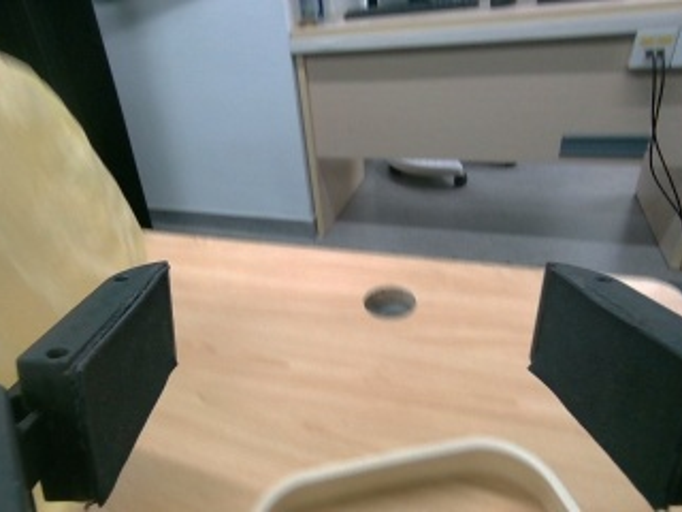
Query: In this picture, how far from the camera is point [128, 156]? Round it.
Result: approximately 154 cm
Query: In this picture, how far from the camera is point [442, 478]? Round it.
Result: approximately 29 cm
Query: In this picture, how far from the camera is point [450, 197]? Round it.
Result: approximately 197 cm
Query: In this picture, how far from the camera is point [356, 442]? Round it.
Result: approximately 32 cm
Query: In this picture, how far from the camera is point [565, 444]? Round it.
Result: approximately 31 cm
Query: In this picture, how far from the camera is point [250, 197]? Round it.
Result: approximately 179 cm
